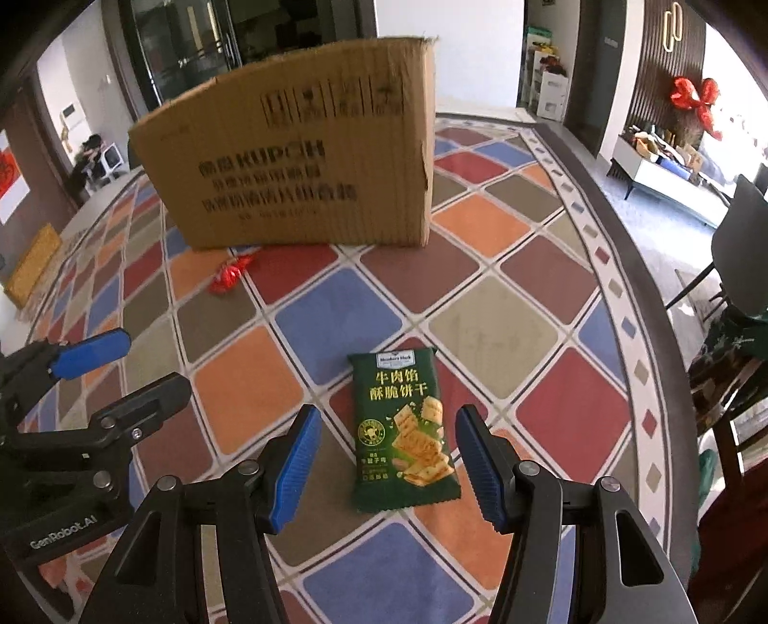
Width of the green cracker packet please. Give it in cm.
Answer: Roughly 4.4 cm
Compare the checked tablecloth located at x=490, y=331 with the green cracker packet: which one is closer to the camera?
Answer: The green cracker packet
